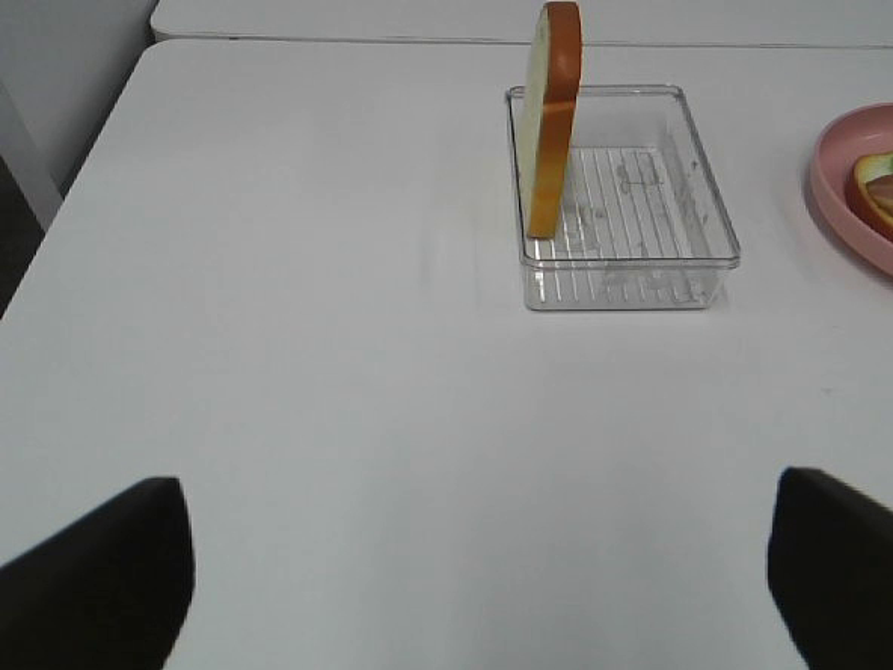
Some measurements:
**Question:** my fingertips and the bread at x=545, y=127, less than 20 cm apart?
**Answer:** no

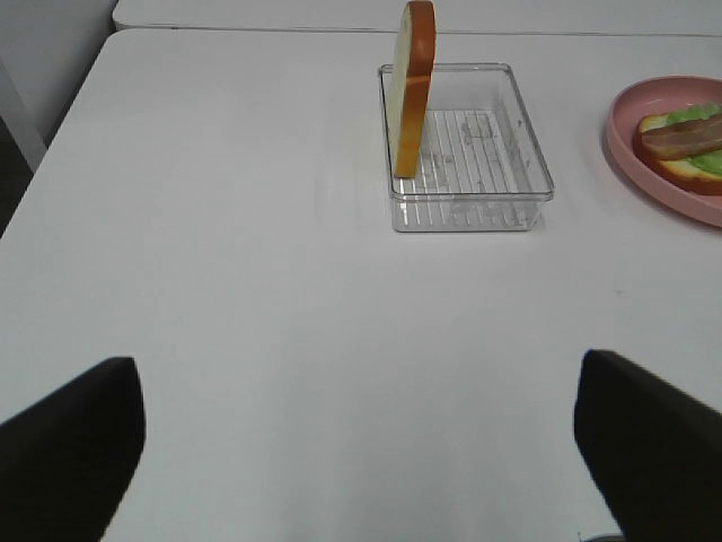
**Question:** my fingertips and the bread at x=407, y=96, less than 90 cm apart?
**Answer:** yes

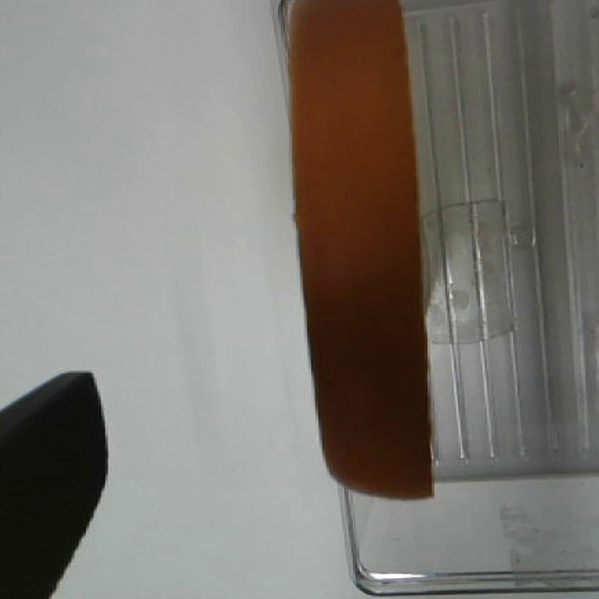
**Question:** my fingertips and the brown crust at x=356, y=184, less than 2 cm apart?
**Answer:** no

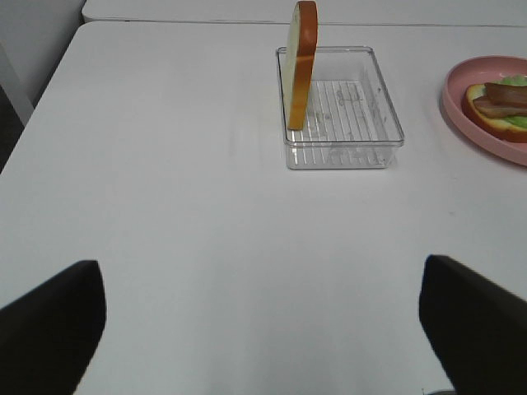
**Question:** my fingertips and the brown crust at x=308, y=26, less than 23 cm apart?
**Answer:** no

